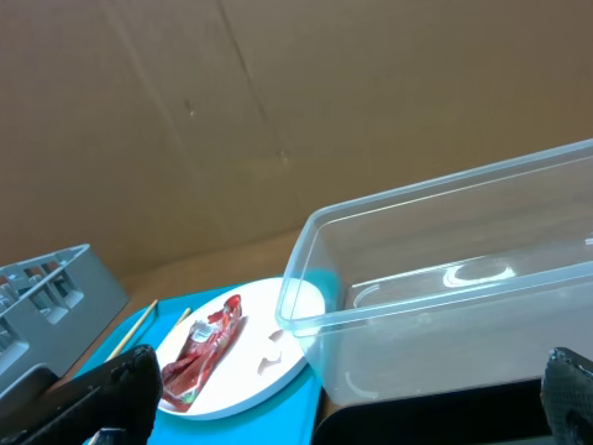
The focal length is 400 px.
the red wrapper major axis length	128 millimetres
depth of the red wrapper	381 millimetres
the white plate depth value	360 millimetres
